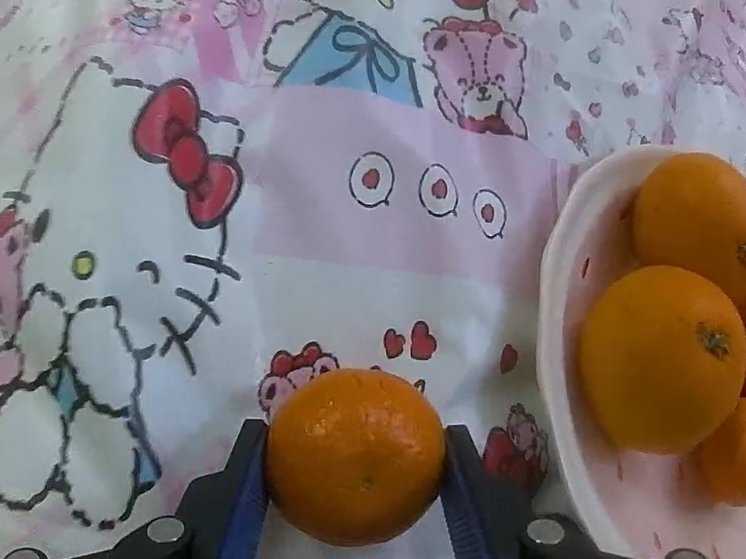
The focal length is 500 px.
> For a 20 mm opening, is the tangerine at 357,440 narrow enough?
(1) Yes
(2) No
(2) No
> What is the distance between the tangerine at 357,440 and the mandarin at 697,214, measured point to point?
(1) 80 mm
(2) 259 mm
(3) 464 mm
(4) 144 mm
(4) 144 mm
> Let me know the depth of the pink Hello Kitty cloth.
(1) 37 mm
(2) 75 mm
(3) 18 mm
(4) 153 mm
(4) 153 mm
